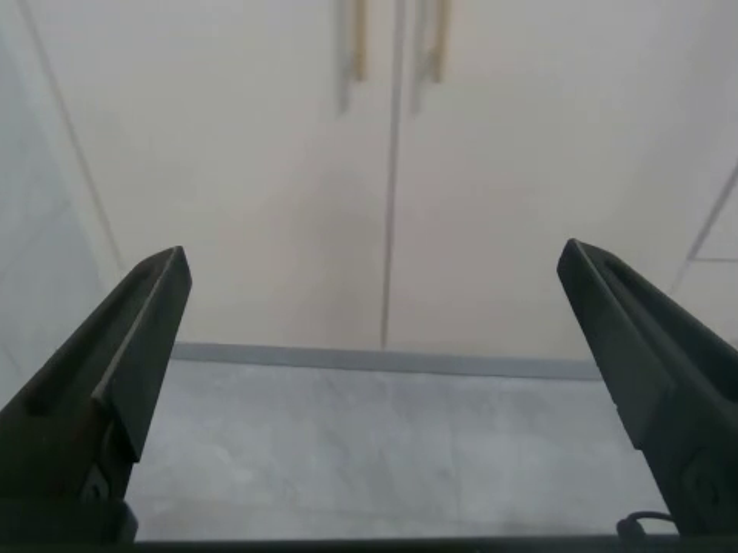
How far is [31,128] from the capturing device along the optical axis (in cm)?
57.2

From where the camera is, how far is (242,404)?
85.7cm

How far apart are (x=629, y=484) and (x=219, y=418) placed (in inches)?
26.17

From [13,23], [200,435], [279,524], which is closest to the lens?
[13,23]

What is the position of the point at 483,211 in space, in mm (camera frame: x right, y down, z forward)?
(147, -84, 654)

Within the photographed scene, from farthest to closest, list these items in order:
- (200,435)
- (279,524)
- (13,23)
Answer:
1. (200,435)
2. (279,524)
3. (13,23)

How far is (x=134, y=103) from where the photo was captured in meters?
0.571

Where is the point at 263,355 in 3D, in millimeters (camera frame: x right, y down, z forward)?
(-200, 150, 917)

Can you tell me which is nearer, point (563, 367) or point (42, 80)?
point (42, 80)

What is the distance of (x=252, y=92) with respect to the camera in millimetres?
563

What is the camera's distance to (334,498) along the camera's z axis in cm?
73.3

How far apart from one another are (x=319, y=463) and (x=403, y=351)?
0.738ft

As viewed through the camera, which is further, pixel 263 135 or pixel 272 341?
pixel 272 341

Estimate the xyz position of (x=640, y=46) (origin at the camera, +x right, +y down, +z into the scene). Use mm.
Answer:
(282, -239, 528)

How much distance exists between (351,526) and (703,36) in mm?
733

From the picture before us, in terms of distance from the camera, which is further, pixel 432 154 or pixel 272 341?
pixel 272 341

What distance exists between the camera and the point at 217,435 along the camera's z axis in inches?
31.81

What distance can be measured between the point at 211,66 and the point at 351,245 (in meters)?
0.285

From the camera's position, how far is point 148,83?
55.7 centimetres

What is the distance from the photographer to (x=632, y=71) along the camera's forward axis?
543 millimetres

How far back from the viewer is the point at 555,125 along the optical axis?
1.908ft

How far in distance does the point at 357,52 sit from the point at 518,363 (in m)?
0.609

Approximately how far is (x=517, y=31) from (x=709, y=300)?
50.4 centimetres
